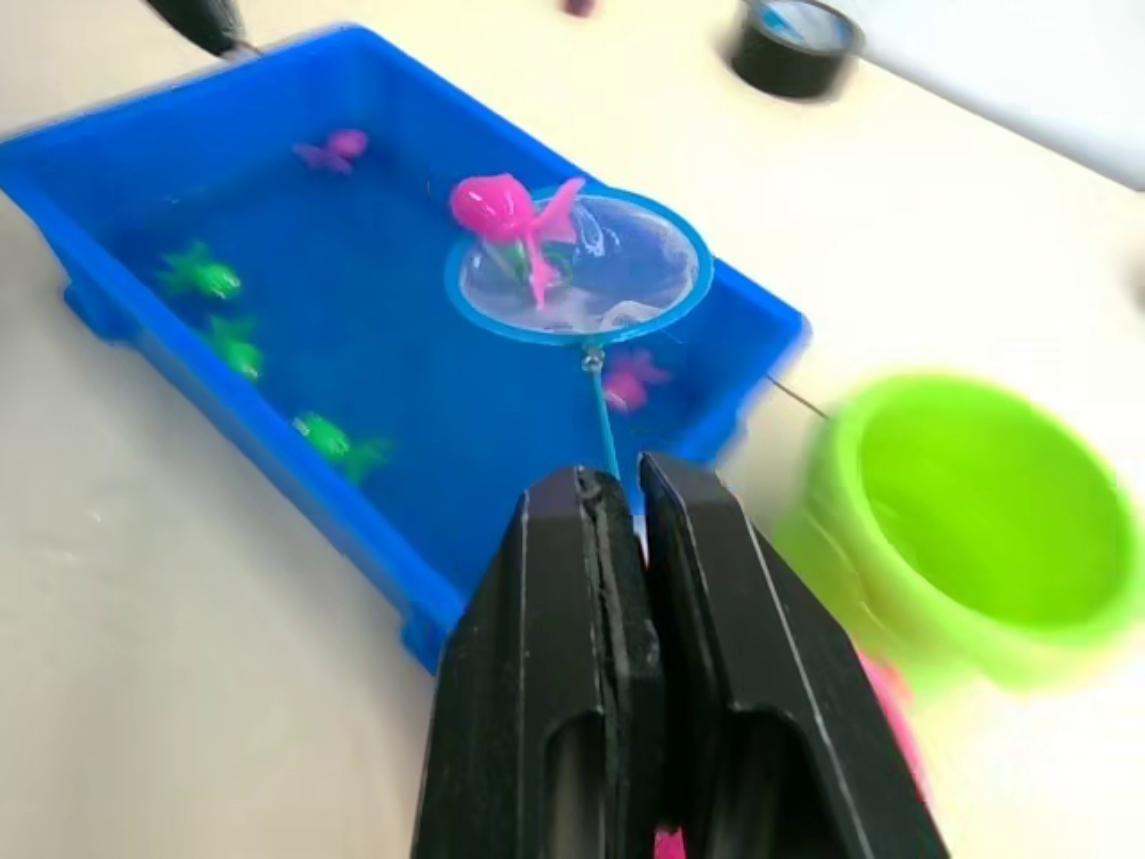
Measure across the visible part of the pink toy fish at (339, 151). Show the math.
Physical size ≈ 3.6 cm
Endpoints: (296, 151), (364, 151)
Apparent size = 364 − 296 = 68 px
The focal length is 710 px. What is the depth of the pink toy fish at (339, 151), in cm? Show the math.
Distance = focal length × physical size ÷ apparent size = 710 × 3.6 ÷ 68 = 37.6 cm
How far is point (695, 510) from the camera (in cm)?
7.2
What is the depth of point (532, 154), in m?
0.323
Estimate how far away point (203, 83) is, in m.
0.314
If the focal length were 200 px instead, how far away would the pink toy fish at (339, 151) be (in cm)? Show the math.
Distance = focal length × physical size ÷ apparent size = 200 × 3.6 ÷ 68 = 10.6 cm
